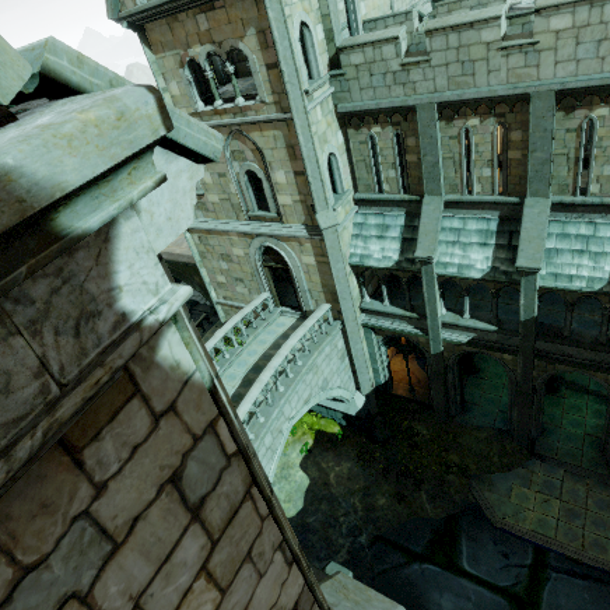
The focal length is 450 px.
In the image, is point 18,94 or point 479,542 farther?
point 479,542

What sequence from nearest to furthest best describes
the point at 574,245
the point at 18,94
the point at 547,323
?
the point at 18,94, the point at 574,245, the point at 547,323

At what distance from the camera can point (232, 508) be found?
8.59 feet

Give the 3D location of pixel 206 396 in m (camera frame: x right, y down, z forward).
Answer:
(-0.50, 0.45, 2.25)

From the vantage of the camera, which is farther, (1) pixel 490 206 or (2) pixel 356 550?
(2) pixel 356 550

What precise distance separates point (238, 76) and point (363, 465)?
751 inches

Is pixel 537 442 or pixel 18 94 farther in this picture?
pixel 537 442

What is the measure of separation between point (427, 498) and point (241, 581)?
19041 mm

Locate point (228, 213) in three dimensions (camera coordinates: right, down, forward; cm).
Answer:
(-329, -394, 1855)

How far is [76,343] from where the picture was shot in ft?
4.27

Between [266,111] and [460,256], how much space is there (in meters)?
8.50

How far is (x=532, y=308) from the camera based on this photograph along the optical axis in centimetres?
1595

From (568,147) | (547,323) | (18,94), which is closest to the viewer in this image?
(18,94)

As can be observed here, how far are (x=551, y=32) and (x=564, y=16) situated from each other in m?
0.42

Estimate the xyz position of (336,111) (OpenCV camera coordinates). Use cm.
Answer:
(111, -710, 1588)

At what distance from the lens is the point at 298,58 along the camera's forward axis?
43.8 ft

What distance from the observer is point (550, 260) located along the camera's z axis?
1510 cm

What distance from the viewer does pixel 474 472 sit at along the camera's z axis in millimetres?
20236

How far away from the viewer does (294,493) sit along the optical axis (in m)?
21.1

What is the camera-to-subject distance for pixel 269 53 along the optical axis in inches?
511

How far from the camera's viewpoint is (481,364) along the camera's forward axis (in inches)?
949

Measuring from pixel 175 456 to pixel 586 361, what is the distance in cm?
1764

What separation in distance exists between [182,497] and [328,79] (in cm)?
1535
